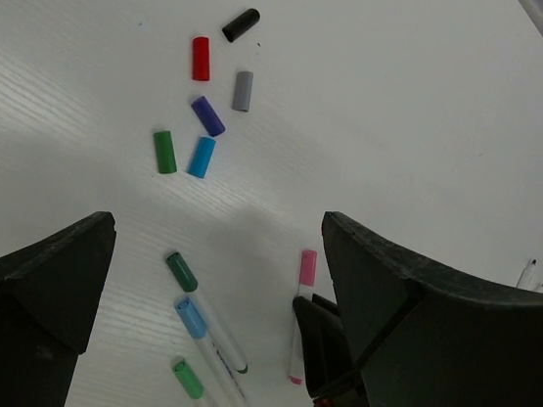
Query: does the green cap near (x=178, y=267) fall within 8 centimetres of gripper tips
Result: nope
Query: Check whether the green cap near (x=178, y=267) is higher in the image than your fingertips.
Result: nope
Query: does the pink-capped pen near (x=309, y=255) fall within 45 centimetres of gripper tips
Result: yep
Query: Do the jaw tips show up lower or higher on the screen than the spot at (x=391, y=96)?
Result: lower
